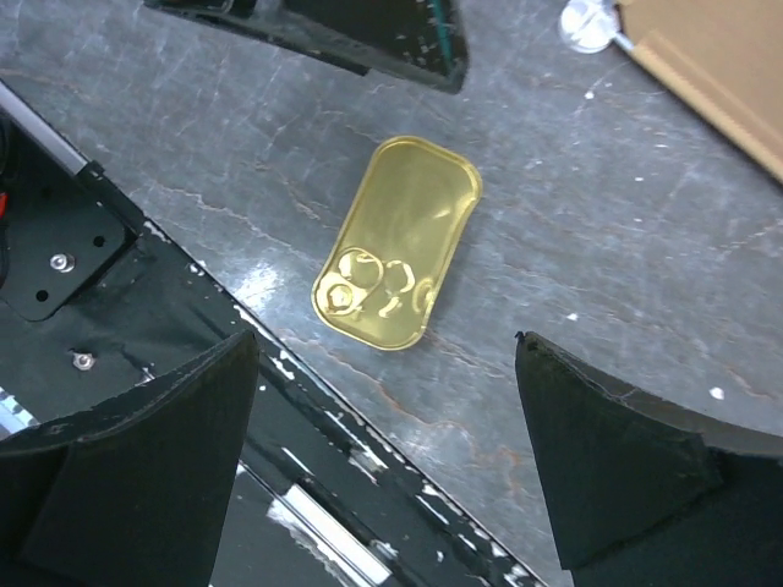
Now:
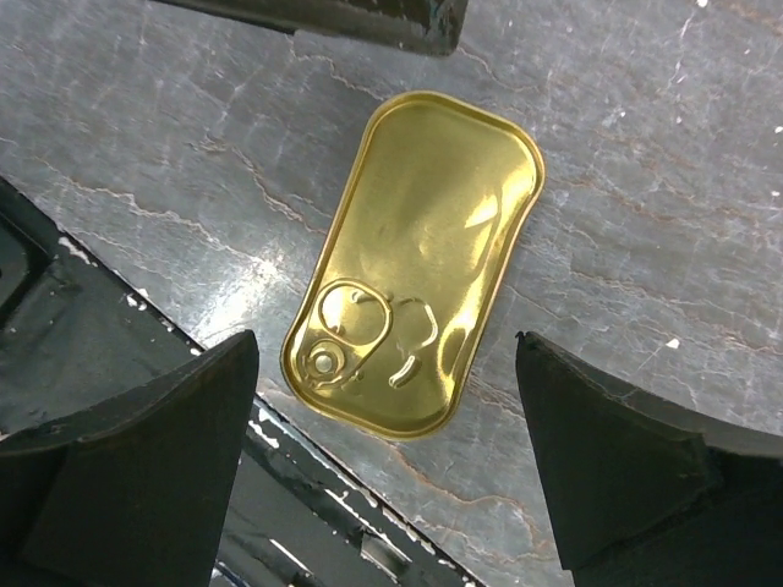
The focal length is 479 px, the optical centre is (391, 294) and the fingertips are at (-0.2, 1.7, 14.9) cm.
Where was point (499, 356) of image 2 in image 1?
[453, 319]
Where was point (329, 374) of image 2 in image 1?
[342, 306]
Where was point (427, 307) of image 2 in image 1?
[407, 267]
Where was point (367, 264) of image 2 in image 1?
[369, 238]
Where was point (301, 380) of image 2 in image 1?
[324, 310]
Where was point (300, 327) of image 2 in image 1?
[325, 275]
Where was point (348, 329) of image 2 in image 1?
[356, 278]
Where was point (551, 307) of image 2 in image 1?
[489, 288]
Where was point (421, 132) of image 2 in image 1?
[407, 160]
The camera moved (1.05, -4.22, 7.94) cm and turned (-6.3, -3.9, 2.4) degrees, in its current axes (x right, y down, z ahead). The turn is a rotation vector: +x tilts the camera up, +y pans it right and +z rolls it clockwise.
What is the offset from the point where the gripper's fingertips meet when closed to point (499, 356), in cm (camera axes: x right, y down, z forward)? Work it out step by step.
Same point in image 1: (453, 319)
Lens distortion: small
Without the rotation = (453, 319) rotated by (6.3, 3.9, -2.4) degrees = (486, 263)
Disparity in y = 263 - 356 = -93 px
Pixels from centre = 263 - 294 = -31 px
Depth = (focal length × move down - pixels from centre × move ahead) / disparity = (479 × (-4.22) - (-31) × 7.94) / (-93) = (-2021.38 - (-246.14)) / (-93) = -1775.24 / (-93) = 19.1 cm
Right of the camera = (x - centre x) × depth / focal length = (499 - 391) × 19.1 / 479 = 4.3 cm
Down from the camera = (y - centre y) × depth / focal length = (356 - 294) × 19.1 / 479 = 2.5 cm
Offset = (right, down, depth) - fingertips = (4.3, 2.5, 19.1) - (-0.2, 1.7, 14.9) = (4.5, 0.8, 4.2) cm
Between the fingers? no
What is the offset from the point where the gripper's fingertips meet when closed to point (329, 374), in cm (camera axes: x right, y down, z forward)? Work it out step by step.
Same point in image 1: (342, 306)
Lens distortion: small
Without the rotation = (342, 306) rotated by (6.3, 3.9, -2.4) degrees = (374, 255)
Disparity in y = 255 - 374 = -119 px
Pixels from centre = 255 - 294 = -39 px
Depth = (focal length × move down - pixels from centre × move ahead) / disparity = (479 × (-4.22) - (-39) × 7.94) / (-119) = (-2021.38 - (-309.66)) / (-119) = -1711.72 / (-119) = 14.4 cm
Right of the camera = (x - centre x) × depth / focal length = (329 - 391) × 14.4 / 479 = -1.9 cm
Down from the camera = (y - centre y) × depth / focal length = (374 - 294) × 14.4 / 479 = 2.4 cm
Offset = (right, down, depth) - fingertips = (-1.9, 2.4, 14.4) - (-0.2, 1.7, 14.9) = (-1.7, 0.7, -0.5) cm
Between the fingers? yes
